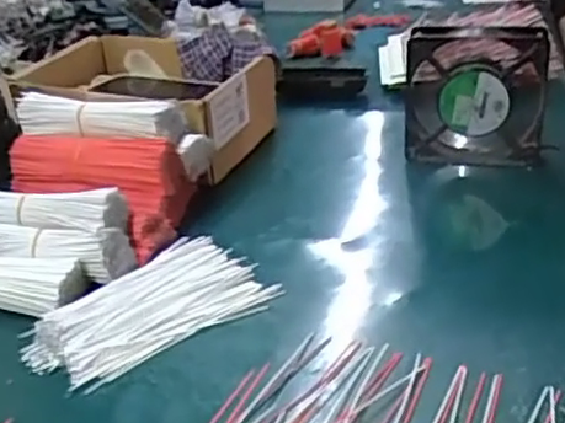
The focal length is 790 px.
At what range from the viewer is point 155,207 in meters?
0.609

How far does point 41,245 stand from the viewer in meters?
0.568

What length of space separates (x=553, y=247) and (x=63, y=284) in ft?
1.160

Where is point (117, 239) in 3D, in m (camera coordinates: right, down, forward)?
(-0.120, 0.020, 0.569)

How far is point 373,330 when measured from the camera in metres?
0.498

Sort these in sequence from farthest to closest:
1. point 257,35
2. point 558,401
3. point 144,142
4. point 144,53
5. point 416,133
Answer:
point 257,35, point 144,53, point 416,133, point 144,142, point 558,401

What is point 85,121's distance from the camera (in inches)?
25.93

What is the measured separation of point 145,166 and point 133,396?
0.708 feet

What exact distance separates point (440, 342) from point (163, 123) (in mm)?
288

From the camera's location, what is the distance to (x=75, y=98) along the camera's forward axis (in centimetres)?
67.7

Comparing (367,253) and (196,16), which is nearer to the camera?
(367,253)

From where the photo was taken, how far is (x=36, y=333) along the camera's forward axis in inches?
19.56

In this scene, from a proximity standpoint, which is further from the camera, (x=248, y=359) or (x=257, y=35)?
(x=257, y=35)

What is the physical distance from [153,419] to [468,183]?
1.281ft

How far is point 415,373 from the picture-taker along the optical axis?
1.512 feet

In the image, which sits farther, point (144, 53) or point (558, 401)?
point (144, 53)

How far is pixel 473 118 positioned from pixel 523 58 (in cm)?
7.0

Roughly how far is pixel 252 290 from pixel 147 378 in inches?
4.29

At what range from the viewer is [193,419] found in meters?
0.441

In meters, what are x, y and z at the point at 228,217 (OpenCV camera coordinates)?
(-0.044, 0.005, 0.643)

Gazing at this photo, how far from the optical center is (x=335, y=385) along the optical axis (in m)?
0.452

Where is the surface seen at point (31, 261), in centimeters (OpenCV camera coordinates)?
(-17.8, 3.5, 55.2)

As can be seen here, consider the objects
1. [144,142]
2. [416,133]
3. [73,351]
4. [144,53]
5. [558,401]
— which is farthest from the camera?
[144,53]
